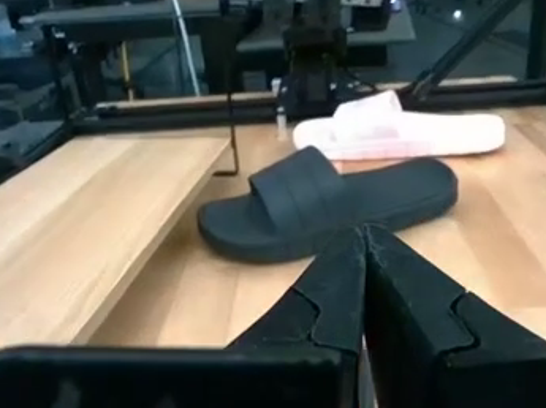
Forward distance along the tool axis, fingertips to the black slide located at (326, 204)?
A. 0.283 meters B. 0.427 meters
A. 0.283 meters
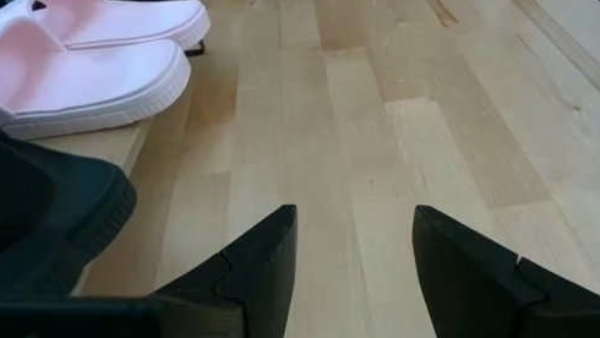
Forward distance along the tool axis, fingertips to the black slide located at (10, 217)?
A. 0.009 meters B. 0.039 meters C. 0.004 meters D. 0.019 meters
B. 0.039 meters
